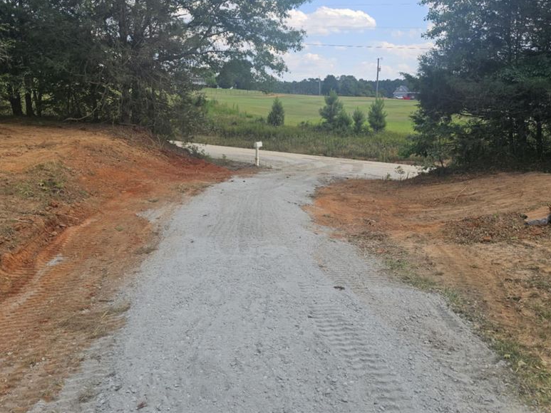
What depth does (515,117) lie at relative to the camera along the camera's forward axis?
12132 mm

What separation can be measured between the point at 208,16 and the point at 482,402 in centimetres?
1845

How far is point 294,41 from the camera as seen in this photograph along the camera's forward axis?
1967cm

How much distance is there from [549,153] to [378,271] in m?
9.94

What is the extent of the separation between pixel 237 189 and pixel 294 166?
11.4 meters

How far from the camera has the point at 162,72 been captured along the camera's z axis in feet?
58.5

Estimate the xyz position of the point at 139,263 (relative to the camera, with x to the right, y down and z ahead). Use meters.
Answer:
(-1.70, 0.70, 5.51)

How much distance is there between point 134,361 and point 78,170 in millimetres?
7954

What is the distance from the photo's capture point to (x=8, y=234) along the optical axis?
18.5 feet

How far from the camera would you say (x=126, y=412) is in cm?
277

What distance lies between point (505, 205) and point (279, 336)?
19.9 feet

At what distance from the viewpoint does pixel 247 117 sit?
50909 mm

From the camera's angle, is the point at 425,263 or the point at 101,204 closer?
the point at 425,263

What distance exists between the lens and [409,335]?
3.73 meters

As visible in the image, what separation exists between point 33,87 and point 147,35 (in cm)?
553

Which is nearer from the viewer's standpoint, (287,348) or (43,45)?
(287,348)

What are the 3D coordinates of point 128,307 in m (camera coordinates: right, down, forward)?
(-1.40, 0.96, 4.24)

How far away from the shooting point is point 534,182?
912 cm

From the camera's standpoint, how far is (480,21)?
12.9m

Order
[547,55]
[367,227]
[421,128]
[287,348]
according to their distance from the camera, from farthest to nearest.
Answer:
1. [421,128]
2. [547,55]
3. [367,227]
4. [287,348]

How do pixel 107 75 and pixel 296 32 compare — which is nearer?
pixel 107 75

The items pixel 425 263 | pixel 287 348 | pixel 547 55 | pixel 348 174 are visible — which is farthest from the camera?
pixel 348 174

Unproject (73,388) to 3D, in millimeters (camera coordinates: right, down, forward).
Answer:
(-1356, 1220, 3009)
